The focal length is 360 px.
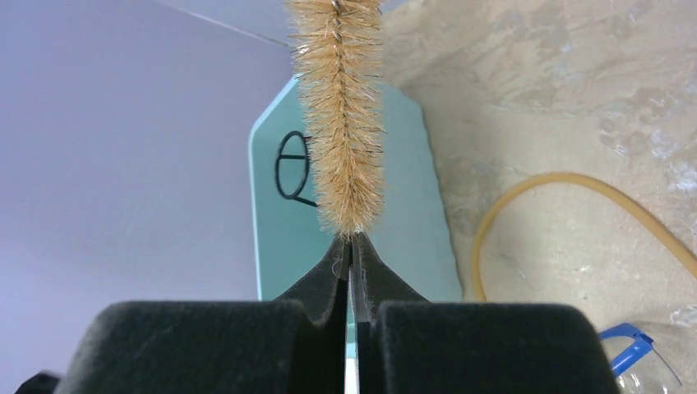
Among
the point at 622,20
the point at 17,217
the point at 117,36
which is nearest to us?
the point at 622,20

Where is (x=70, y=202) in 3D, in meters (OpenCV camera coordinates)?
(-0.407, -0.001, 0.504)

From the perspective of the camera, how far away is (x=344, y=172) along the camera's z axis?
0.116 m

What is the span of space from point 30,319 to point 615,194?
0.697m

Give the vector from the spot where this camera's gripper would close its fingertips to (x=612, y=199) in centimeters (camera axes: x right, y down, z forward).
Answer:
(19.9, -1.8, 12.1)

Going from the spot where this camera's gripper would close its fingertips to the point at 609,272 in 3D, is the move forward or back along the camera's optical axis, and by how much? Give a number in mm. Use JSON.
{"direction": "forward", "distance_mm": 120}

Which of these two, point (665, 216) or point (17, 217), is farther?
point (17, 217)

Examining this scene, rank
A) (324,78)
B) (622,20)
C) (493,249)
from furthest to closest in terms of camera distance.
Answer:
(493,249) → (622,20) → (324,78)

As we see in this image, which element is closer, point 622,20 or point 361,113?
point 361,113

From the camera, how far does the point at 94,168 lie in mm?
521

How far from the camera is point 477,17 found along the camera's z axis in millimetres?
378

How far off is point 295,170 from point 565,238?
0.334 m

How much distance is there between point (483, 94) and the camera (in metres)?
0.367

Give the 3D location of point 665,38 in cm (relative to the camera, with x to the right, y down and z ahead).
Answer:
(22.2, -11.8, 25.2)

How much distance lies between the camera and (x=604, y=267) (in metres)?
0.272

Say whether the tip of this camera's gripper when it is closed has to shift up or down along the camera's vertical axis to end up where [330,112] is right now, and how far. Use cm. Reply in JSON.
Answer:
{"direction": "up", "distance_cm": 4.3}

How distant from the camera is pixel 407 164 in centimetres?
36.2

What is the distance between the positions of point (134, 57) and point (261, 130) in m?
0.268

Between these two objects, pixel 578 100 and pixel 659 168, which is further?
pixel 578 100

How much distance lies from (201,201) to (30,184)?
0.224 metres

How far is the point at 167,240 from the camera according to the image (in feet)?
1.911

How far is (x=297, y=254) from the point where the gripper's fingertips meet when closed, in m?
0.329

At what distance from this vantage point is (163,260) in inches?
22.85

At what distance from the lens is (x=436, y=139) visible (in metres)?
0.412

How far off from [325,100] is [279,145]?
39.0cm

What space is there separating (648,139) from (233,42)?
623 mm

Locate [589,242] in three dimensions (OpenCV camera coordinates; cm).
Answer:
(18.7, 3.2, 28.2)
